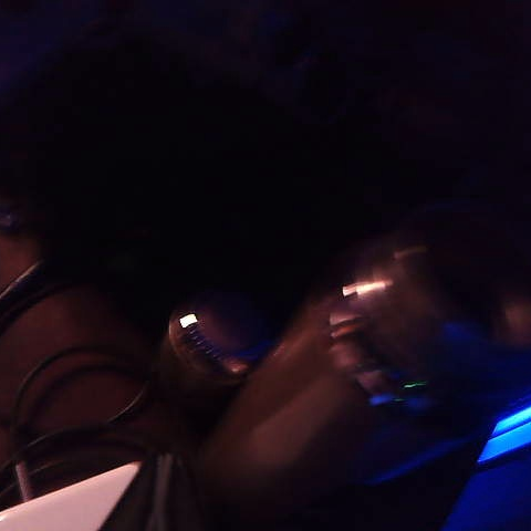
[INFO] Euclidean distance to the white adapter at 65,507 from fingertips: 18.7 centimeters
